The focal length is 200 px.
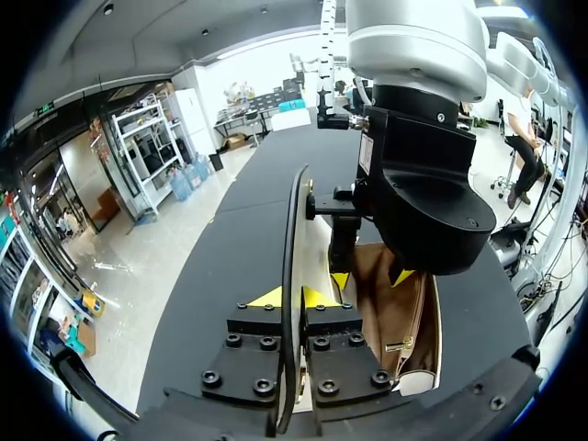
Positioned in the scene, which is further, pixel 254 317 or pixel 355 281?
pixel 355 281

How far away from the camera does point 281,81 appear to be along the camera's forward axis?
4550 millimetres

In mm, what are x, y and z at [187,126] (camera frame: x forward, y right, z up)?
(3784, -2537, 2219)

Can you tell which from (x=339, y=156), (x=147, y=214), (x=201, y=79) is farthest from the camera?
(x=201, y=79)

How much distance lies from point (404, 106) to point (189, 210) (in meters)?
3.07

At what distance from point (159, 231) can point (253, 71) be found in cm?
501.1

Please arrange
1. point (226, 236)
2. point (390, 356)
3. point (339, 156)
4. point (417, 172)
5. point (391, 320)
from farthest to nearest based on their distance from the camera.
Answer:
point (339, 156) > point (226, 236) > point (391, 320) > point (390, 356) > point (417, 172)

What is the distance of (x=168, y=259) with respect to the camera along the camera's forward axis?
1862mm

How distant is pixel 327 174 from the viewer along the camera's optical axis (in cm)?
63.4

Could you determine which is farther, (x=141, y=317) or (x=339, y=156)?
(x=141, y=317)

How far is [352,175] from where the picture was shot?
0.59 m

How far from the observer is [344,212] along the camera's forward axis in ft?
0.49

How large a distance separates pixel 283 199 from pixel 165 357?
502 mm

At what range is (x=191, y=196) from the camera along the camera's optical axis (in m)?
3.12

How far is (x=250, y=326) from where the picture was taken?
0.07 metres

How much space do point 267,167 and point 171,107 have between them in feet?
15.27

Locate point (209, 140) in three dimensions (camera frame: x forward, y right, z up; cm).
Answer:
(457.4, -227.5, 211.6)

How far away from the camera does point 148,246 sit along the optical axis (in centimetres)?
218.1

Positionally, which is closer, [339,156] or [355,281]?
[355,281]

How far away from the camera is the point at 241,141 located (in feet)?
16.44

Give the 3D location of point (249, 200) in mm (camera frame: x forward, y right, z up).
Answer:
(609, -142, 58)

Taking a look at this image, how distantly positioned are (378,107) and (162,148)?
4.47 metres

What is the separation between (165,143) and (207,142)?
1253 mm
